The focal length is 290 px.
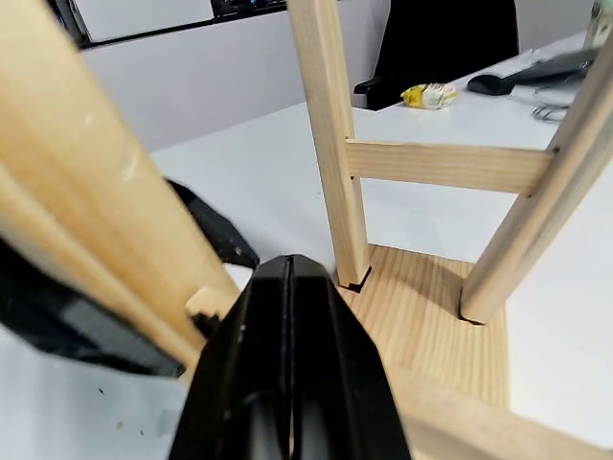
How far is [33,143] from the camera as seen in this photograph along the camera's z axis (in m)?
0.068

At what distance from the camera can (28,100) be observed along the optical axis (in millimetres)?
65

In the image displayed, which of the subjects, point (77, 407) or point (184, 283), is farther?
point (77, 407)

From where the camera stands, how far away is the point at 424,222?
0.314 meters

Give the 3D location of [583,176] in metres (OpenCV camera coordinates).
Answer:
(0.120, -0.030, 0.121)

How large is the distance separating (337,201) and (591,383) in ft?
0.613

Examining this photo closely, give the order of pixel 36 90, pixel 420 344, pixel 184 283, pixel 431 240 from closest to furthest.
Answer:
1. pixel 36 90
2. pixel 184 283
3. pixel 420 344
4. pixel 431 240

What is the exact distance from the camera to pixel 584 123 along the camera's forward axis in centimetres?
11.3

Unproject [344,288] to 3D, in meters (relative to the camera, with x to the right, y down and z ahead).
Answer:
(0.040, 0.036, 0.251)

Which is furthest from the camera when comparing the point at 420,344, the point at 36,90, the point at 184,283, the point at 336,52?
the point at 420,344

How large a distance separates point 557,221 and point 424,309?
0.350 feet

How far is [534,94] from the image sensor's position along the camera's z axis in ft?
1.766

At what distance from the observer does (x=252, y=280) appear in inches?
3.20

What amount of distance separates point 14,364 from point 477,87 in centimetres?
82.3

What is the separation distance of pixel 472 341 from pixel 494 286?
1.76 inches

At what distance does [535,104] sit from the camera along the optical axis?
0.504 metres

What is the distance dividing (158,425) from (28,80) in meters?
0.212

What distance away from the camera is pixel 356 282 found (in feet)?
0.799

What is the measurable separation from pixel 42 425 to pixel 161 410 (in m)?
0.093

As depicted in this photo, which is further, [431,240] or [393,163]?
[431,240]

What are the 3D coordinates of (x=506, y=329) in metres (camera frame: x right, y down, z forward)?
(0.143, 0.056, 0.200)

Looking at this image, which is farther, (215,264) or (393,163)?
(393,163)

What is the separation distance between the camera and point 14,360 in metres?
0.259
